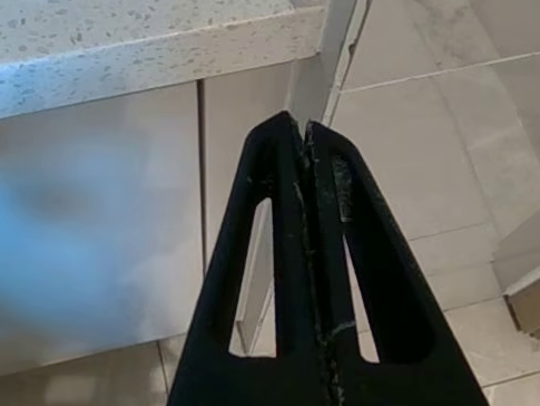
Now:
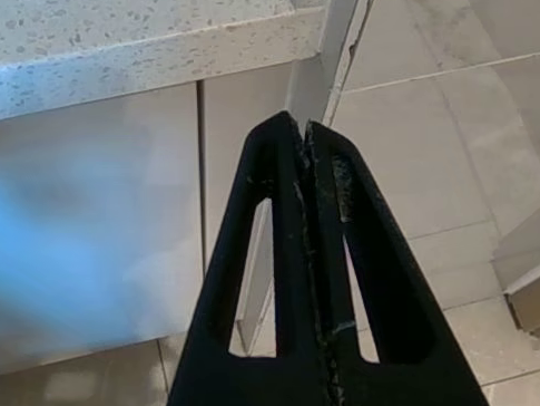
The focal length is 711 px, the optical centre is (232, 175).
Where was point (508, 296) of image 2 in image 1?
[508, 297]
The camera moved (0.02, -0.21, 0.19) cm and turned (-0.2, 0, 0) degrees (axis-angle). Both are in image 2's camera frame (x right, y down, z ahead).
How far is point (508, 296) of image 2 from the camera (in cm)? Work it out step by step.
In image 1: (508, 297)
Lens distortion: small
Corrected for the turn = (508, 297) rotated by (0.2, 0, 0) degrees = (508, 294)
Disparity in y = 294 - 296 = -2 px, too small to triangulate
Depth by eye ≈ 103.0 cm
